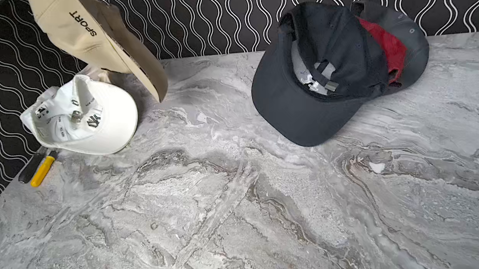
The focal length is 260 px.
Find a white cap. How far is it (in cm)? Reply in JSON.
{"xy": [83, 116], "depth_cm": 64.3}
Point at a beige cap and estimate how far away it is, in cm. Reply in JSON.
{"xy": [83, 26], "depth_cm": 39.6}
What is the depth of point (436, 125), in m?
0.409
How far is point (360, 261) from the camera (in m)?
0.327
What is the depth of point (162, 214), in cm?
45.4
